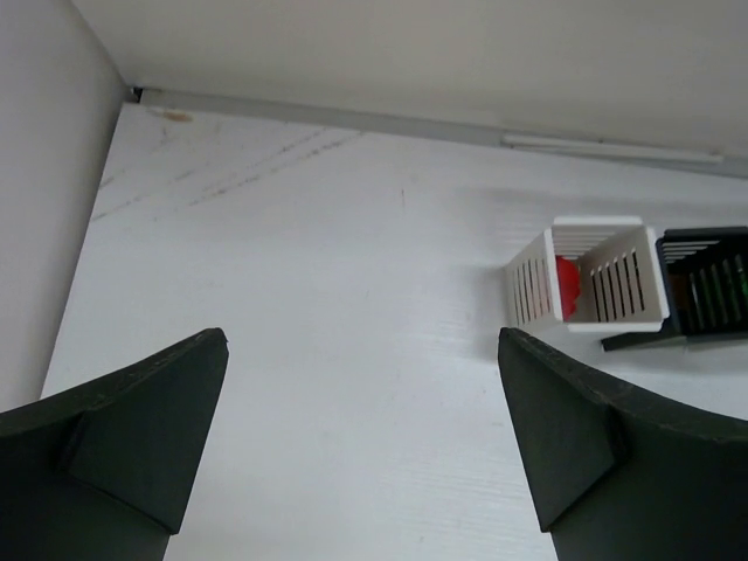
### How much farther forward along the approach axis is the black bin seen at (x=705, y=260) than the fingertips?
17.8 centimetres

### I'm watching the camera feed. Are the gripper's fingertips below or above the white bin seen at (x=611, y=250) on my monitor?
below

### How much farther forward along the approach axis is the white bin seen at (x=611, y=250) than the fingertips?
18.3 centimetres

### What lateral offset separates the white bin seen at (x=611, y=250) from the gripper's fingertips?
20.4 centimetres to the right

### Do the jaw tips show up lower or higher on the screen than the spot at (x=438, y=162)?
lower

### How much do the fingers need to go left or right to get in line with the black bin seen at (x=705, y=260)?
28.6 centimetres to the right

